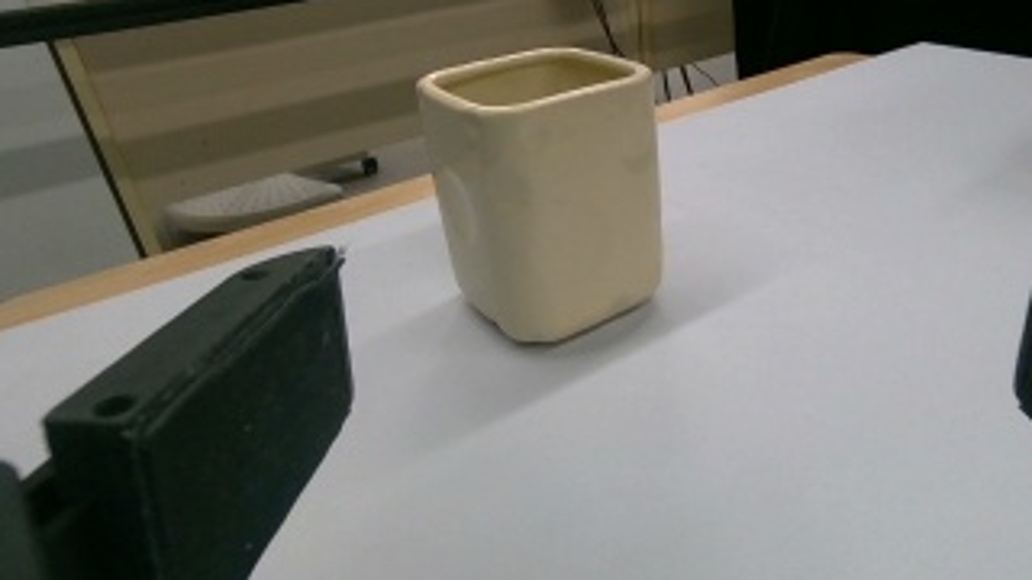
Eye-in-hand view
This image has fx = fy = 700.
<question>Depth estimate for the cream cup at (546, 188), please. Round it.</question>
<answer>Roughly 26 cm from the viewpoint.</answer>
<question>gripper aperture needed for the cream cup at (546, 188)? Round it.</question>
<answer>Best guess: 9 cm.</answer>
